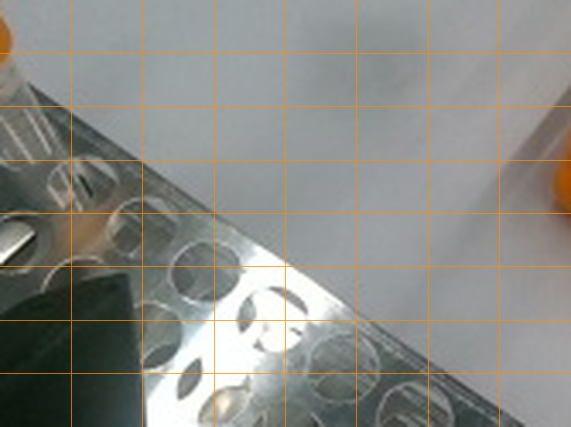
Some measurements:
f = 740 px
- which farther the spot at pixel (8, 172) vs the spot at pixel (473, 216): The spot at pixel (473, 216)
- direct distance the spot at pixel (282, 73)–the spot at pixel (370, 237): 3.6 in
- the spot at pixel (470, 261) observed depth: 11.2 in
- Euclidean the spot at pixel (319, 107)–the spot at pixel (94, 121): 3.7 in
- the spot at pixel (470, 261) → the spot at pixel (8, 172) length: 6.4 in
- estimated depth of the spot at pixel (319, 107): 12.9 in
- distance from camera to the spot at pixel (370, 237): 11.6 in
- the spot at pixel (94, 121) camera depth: 13.1 in
